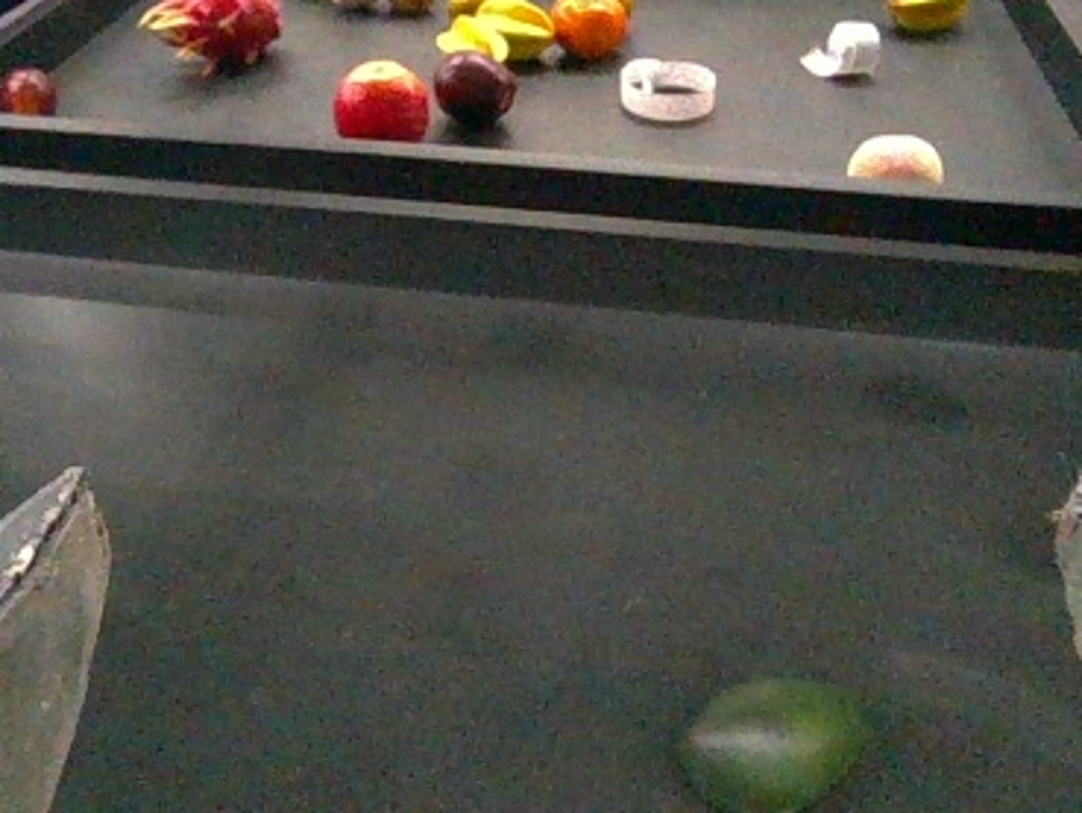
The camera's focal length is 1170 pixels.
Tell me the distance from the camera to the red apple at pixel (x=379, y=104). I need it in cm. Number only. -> 112.5
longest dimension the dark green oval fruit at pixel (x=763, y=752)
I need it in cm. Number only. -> 8.7
